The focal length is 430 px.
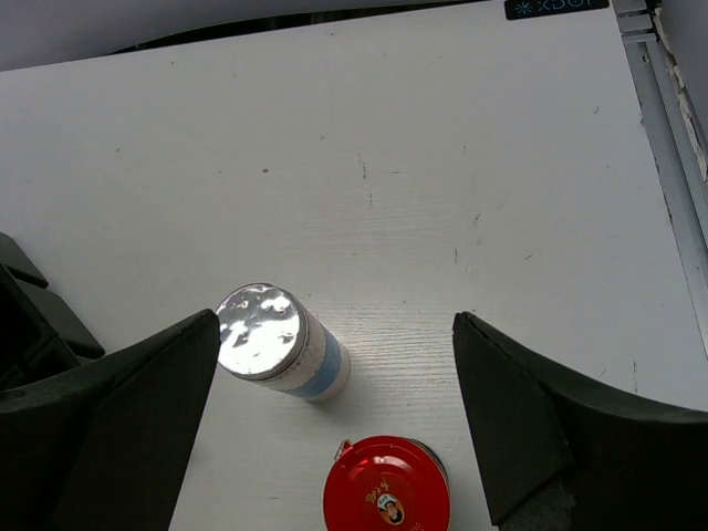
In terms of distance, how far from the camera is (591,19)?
0.473 m

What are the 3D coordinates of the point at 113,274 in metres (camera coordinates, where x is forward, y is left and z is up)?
(0.468, 0.262, -0.003)

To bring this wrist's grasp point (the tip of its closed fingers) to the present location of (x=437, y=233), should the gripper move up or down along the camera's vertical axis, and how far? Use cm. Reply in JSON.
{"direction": "up", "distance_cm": 5.3}

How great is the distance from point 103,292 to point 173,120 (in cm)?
22.8

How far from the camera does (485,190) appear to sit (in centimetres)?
42.1

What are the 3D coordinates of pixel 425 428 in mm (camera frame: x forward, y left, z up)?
(354, -58, -128)

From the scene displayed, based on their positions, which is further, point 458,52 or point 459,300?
point 458,52

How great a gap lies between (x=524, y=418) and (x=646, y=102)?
49.6 centimetres

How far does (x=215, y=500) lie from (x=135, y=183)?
0.362 m

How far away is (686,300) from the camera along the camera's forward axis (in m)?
0.351

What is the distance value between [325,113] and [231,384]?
0.311 meters

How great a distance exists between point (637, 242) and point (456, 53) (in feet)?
0.929

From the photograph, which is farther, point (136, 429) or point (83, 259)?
point (83, 259)

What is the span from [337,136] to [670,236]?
1.094ft

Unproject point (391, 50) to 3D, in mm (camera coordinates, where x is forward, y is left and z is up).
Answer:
(510, -43, 262)

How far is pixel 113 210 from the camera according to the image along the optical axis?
0.501 meters

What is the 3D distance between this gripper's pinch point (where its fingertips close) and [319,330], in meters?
0.144

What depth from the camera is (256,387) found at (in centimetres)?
39.3

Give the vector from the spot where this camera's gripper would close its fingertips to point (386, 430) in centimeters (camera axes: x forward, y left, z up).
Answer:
(20.9, -3.3, -11.5)

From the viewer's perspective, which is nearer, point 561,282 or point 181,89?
point 561,282

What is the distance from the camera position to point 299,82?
518 millimetres

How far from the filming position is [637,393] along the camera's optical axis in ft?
1.097

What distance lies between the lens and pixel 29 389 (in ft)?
0.258

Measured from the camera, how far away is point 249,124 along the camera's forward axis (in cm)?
50.8

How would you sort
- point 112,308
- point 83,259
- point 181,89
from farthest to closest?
point 181,89 → point 83,259 → point 112,308

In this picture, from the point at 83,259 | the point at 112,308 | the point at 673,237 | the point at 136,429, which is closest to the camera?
the point at 136,429

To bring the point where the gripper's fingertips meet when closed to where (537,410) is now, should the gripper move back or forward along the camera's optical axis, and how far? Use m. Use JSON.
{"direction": "back", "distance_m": 0.067}
